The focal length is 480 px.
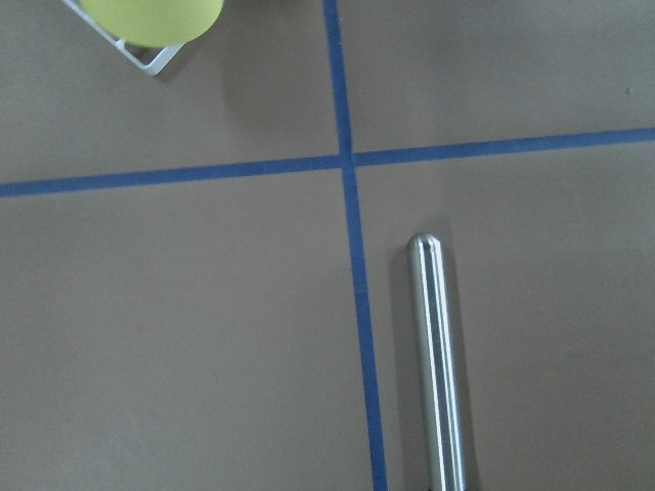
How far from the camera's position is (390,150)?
1.098ft

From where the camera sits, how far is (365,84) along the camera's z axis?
1.099ft

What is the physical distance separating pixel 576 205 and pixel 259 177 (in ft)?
0.736

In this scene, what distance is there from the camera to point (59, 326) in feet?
1.082

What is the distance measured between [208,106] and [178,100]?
0.069 feet

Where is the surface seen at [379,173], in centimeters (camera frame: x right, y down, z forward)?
(3.6, -5.3, 33.4)

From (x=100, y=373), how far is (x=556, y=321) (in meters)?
0.320

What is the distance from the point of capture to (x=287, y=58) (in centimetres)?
33.4

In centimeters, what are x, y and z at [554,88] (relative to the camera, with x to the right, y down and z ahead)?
(16.0, -11.3, 33.7)

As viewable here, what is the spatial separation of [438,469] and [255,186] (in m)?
0.229

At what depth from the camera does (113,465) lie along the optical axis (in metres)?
0.329

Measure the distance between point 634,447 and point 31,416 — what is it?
0.423m

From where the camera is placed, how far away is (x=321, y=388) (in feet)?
1.088

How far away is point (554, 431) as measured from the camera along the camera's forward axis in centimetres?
33.4

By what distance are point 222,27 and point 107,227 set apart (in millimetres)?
162

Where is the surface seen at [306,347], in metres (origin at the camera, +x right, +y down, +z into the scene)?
(-0.015, 0.069, 0.332)

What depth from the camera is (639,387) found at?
13.19 inches

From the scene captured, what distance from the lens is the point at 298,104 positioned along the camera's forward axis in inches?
13.15
